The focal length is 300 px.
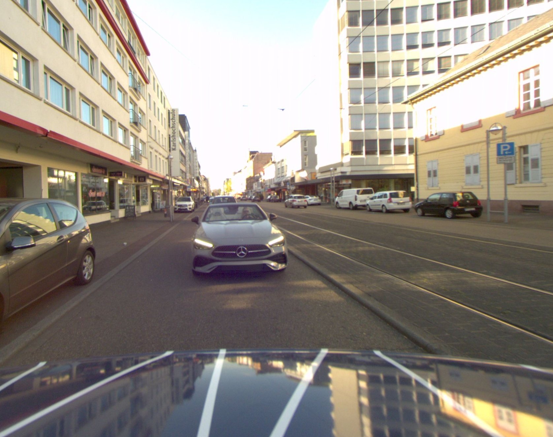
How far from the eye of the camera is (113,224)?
16.8m

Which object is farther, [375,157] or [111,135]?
[375,157]

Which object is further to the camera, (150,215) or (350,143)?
(350,143)

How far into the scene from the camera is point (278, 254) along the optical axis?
18.6ft

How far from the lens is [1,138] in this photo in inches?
267

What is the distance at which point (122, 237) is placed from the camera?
12.1 metres

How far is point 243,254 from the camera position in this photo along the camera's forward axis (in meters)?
5.41

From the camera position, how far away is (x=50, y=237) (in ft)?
13.0

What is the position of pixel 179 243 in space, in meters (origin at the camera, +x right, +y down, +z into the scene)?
(-3.50, 0.93, 10.54)

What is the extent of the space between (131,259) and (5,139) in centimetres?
478

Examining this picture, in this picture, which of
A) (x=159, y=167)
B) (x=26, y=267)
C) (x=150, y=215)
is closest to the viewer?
(x=26, y=267)

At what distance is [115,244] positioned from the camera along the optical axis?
10222mm

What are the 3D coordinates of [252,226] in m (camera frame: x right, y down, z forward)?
(-0.57, 0.17, 6.81)

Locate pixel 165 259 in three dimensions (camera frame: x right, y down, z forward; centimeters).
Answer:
(-305, 114, 793)

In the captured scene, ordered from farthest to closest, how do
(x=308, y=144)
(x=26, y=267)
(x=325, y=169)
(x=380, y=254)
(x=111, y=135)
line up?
(x=308, y=144) → (x=325, y=169) → (x=111, y=135) → (x=380, y=254) → (x=26, y=267)

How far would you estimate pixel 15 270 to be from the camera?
122 inches

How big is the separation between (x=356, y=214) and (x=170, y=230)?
14479 millimetres

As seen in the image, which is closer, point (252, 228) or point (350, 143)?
point (252, 228)

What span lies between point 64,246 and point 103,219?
13.3 meters

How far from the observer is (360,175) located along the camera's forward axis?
3793 centimetres

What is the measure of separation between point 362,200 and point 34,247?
27.1 m

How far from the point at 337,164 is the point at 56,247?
40536 mm

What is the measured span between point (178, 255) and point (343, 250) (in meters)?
4.67
